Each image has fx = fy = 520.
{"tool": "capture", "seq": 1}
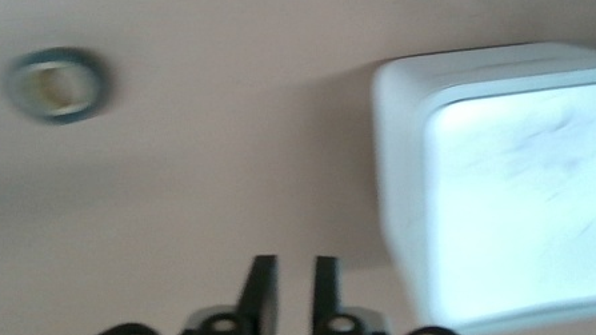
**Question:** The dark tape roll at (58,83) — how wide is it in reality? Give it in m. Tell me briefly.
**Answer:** In reality, the dark tape roll at (58,83) is 0.070 m wide.

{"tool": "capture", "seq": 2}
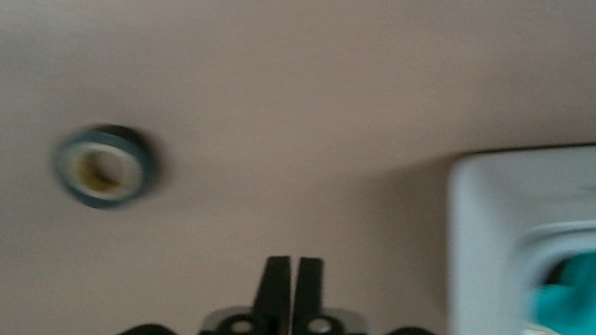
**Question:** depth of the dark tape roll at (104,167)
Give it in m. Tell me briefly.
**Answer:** The depth of the dark tape roll at (104,167) is 0.315 m.

